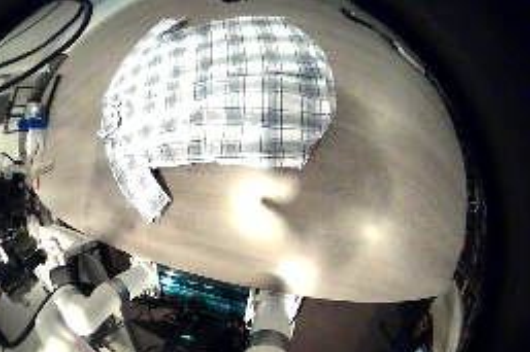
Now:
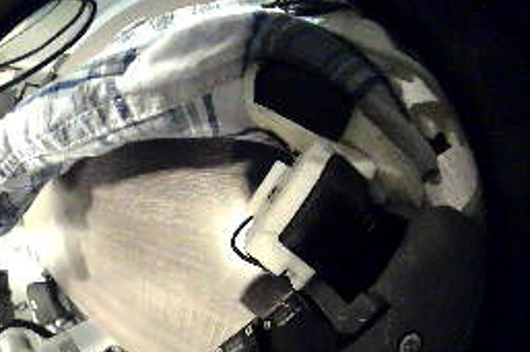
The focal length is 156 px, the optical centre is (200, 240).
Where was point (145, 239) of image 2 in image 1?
[193, 184]
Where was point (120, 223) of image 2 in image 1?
[176, 178]
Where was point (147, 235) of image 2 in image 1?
[194, 182]
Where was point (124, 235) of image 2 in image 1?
[179, 184]
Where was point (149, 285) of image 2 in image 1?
[195, 207]
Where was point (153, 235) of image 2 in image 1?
[197, 181]
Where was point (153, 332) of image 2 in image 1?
[196, 238]
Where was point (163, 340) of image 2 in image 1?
[202, 241]
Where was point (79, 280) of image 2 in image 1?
[135, 226]
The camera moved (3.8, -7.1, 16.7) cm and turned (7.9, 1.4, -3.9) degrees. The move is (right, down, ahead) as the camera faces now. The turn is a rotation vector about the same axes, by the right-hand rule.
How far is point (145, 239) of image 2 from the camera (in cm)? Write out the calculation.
Same point in image 1: (193, 184)
Lens distortion: small
Corrected for the turn = (193, 184) rotated by (-7.9, -1.4, 3.9) degrees = (192, 207)
Disparity in x = 192 - 145 = 47 px
Pixels from centre = 192 - 200 = -8 px
Depth = (focal length * move right - pixels from centre * move ahead) / disparity = (156 * 3.8 - (-8) * 16.7) / 47 = (592.8 - (-133.6)) / 47 = 726.4 / 47 = 15.5 cm
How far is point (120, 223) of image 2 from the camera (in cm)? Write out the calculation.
Same point in image 1: (176, 178)
Lens distortion: too large to triangulate
Depth by eye: about 16.0 cm
